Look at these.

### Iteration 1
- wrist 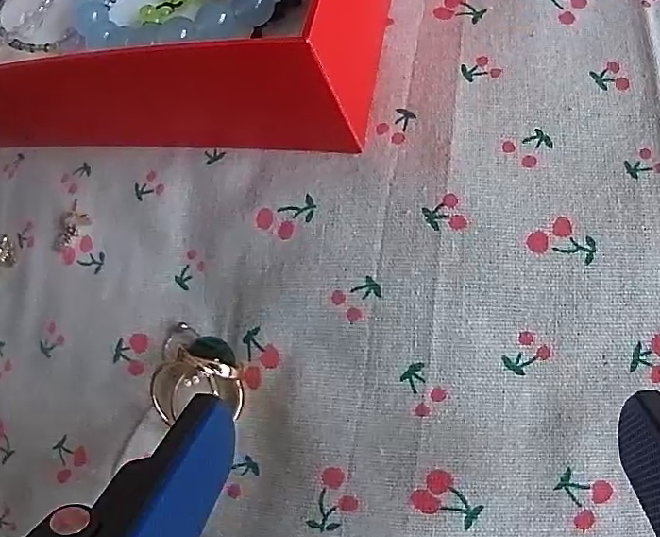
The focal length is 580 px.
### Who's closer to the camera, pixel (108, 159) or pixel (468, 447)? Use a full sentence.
Of pixel (108, 159) and pixel (468, 447), the lower depth value goes to pixel (468, 447).


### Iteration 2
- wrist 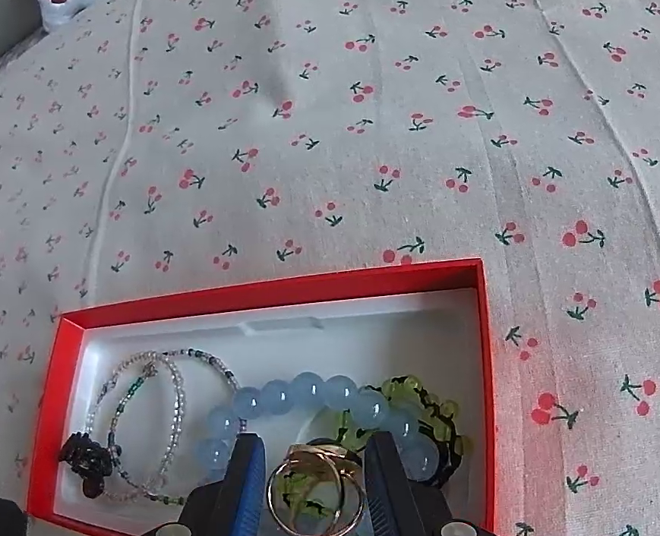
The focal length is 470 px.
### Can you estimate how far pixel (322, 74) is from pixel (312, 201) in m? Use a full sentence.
The vector from pixel (312, 201) to pixel (322, 74) has a length of 0.096 m.

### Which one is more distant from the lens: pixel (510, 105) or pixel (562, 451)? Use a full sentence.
In terms of distance to the camera, between pixel (510, 105) and pixel (562, 451) the larger belongs to pixel (510, 105).

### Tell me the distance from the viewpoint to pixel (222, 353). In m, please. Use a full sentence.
The camera sees pixel (222, 353) at a depth of 0.171 m.


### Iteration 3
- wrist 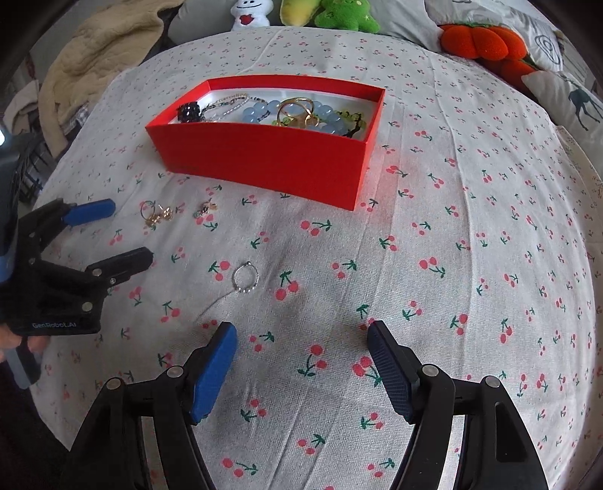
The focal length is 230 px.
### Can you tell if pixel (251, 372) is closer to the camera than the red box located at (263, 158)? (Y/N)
Y

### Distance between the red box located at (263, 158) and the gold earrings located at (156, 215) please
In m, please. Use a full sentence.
Going straight from the red box located at (263, 158) to the gold earrings located at (156, 215) covers 0.105 m.

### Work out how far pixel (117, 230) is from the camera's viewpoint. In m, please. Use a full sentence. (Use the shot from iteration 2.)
Measured from the camera, pixel (117, 230) is 0.267 m away.

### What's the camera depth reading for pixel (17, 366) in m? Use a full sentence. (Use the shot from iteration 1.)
Pixel (17, 366) lies at roughly 0.190 m from the camera.

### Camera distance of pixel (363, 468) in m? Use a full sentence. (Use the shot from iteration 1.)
From where the picture was taken, pixel (363, 468) is about 0.148 m away.

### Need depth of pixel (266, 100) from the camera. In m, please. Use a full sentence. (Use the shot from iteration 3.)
In camera coordinates, pixel (266, 100) has a depth of 0.165 m.

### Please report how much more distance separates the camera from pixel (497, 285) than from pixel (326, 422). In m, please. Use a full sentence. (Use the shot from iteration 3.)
Depth-wise, pixel (497, 285) exceeds pixel (326, 422) by 0.029 m.

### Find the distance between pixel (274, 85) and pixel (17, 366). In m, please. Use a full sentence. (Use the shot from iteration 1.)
distance from pixel (274, 85) to pixel (17, 366) is roughly 0.139 m

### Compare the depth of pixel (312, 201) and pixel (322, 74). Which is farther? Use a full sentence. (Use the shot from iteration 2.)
Checking pixel (312, 201) against pixel (322, 74), the farther from the camera turns out to be pixel (322, 74).

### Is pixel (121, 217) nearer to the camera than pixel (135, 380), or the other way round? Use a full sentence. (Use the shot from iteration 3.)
Between pixel (121, 217) and pixel (135, 380), the nearer to the camera turns out to be pixel (135, 380).

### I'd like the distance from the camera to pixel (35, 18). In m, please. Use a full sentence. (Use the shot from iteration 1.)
Looking through the camera, pixel (35, 18) is about 0.170 m away.

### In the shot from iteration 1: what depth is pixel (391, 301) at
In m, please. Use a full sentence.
From the lens, pixel (391, 301) is about 0.158 m away.

